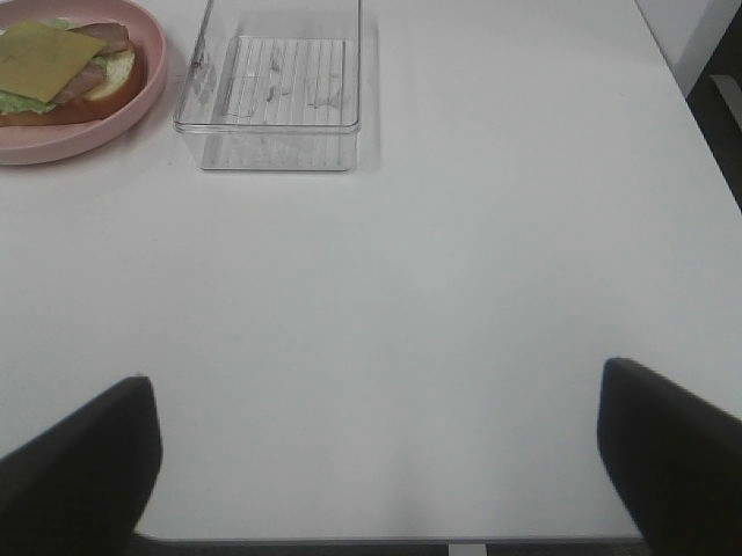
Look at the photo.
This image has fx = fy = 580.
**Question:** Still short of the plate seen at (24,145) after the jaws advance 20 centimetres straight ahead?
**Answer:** yes

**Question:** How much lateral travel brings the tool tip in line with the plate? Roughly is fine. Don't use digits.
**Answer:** left twenty-four centimetres

